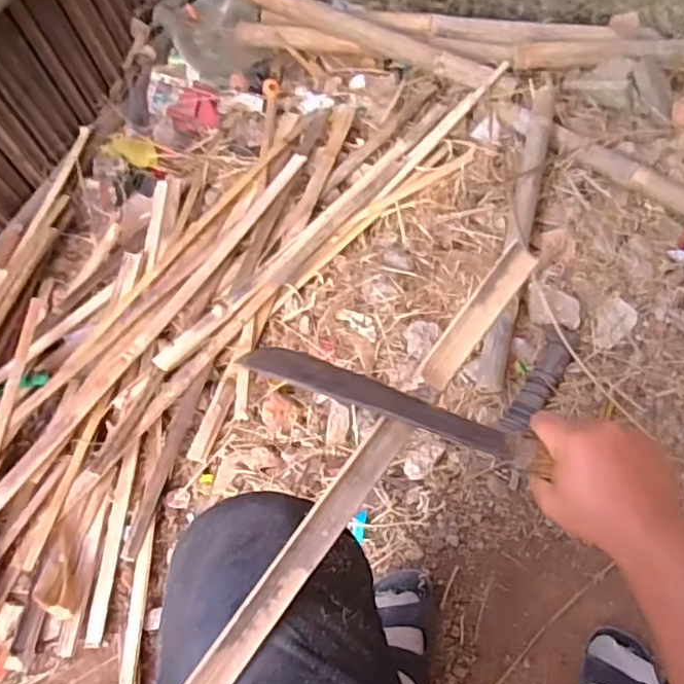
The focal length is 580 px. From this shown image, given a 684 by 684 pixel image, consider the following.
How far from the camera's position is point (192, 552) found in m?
0.456

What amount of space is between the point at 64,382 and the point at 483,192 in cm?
80.8

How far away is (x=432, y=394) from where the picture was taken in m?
0.458

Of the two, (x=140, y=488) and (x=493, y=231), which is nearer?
(x=140, y=488)

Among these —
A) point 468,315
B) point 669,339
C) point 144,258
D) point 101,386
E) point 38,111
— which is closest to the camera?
point 468,315

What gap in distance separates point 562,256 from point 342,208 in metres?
0.421

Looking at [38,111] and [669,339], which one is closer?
[669,339]

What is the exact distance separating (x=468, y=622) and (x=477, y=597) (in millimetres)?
39

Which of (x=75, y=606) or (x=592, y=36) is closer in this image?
(x=75, y=606)

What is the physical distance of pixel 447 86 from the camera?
4.434ft

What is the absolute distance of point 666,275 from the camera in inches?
38.07

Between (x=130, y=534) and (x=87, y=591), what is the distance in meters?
0.098

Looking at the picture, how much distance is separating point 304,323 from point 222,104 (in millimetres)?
640

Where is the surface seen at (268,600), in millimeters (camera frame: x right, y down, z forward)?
(-52, 191, 410)

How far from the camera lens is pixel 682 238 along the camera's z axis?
994mm

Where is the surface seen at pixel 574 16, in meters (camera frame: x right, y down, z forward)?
(0.532, -0.702, 1.383)

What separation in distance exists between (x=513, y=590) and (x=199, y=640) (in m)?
0.510

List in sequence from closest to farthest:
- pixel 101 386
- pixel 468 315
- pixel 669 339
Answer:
pixel 468 315 → pixel 669 339 → pixel 101 386

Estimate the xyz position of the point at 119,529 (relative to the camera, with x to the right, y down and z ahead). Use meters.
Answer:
(-0.336, 0.300, 0.921)

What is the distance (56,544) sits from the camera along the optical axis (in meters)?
0.900

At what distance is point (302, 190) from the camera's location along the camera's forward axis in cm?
122.4

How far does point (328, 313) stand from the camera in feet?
3.503

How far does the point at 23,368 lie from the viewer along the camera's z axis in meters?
1.031
